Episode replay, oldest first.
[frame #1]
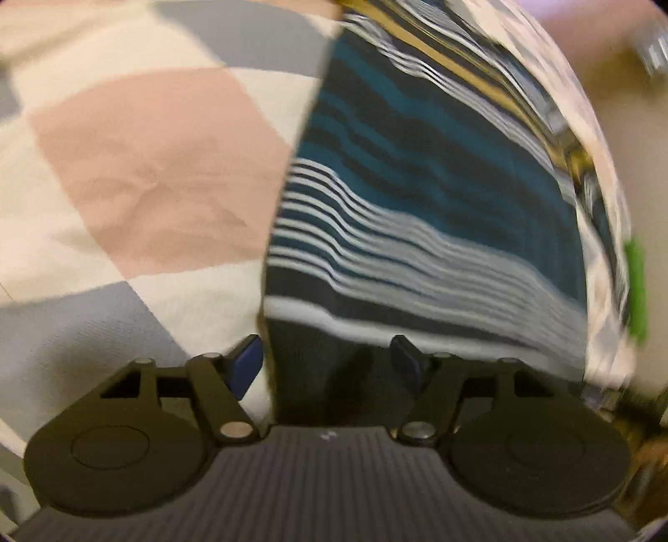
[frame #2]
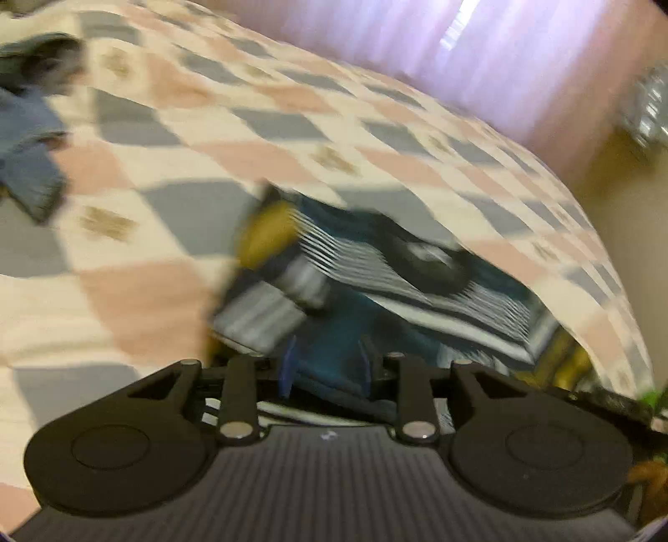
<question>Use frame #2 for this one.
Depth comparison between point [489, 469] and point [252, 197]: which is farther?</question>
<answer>In terms of distance to the camera, between point [489, 469] and point [252, 197] the larger belongs to point [252, 197].</answer>
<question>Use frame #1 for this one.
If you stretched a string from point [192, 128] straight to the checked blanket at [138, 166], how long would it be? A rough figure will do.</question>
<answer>The vector from point [192, 128] to the checked blanket at [138, 166] has a length of 4 cm.</answer>
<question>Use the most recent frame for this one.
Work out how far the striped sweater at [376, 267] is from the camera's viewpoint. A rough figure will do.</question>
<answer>The camera sees the striped sweater at [376, 267] at a depth of 39 cm.</answer>
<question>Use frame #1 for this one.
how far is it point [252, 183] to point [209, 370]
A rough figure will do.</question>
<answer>distance from point [252, 183] to point [209, 370] is roughly 12 cm</answer>
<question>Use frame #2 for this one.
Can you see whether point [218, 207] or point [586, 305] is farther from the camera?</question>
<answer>Comparing how far point [218, 207] and point [586, 305] are from the camera, the farther is point [586, 305].</answer>
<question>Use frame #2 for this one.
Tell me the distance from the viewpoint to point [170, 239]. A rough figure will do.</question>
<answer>From where the picture was taken, point [170, 239] is about 31 cm away.</answer>
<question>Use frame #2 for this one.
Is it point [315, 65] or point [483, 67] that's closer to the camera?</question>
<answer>When point [315, 65] and point [483, 67] are compared by distance to the camera, the closer is point [315, 65].</answer>
